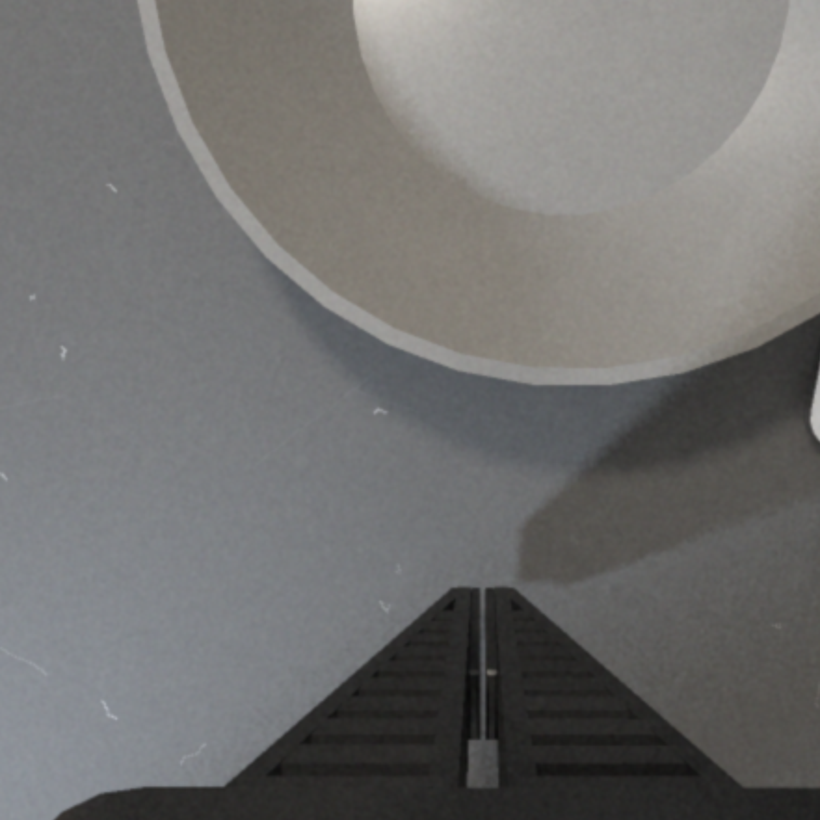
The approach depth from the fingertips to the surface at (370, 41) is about 1.3 cm.
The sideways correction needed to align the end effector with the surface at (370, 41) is 2.2 cm left.
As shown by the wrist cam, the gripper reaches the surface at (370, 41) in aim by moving up.
